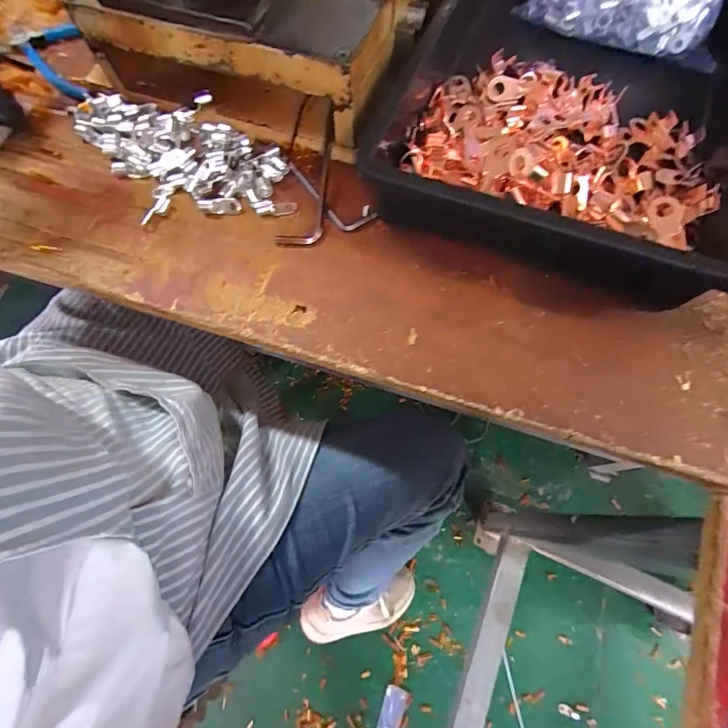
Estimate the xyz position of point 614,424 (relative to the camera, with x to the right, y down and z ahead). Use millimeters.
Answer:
(156, 36, 264)

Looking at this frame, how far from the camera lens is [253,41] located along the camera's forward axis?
0.274 metres

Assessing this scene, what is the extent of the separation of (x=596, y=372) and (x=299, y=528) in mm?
290

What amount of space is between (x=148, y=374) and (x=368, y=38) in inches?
14.07

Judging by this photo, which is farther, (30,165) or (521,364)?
(30,165)

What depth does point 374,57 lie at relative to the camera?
295 mm

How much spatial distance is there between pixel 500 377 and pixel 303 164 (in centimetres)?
24.0

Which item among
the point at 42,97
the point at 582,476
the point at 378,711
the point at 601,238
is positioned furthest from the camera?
the point at 582,476

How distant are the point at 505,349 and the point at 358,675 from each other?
0.811 m

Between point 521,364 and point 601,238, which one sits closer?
point 601,238

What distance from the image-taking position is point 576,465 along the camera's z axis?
0.937 meters

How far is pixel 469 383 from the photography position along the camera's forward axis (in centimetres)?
27.4

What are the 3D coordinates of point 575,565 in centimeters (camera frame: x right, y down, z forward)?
(32.7, 31.2, 67.0)

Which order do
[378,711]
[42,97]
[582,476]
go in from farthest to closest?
[582,476] → [378,711] → [42,97]

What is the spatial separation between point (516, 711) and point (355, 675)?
30.1cm

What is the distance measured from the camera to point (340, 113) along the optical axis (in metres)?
0.298

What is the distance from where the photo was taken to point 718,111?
0.356 metres

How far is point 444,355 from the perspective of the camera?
0.282 meters

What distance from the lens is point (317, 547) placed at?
1.322 ft

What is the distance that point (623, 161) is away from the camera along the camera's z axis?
308mm

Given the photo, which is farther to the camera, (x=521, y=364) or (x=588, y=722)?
(x=588, y=722)

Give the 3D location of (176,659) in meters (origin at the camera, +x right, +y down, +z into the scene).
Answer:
(-0.128, 0.199, 0.282)

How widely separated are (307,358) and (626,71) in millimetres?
412
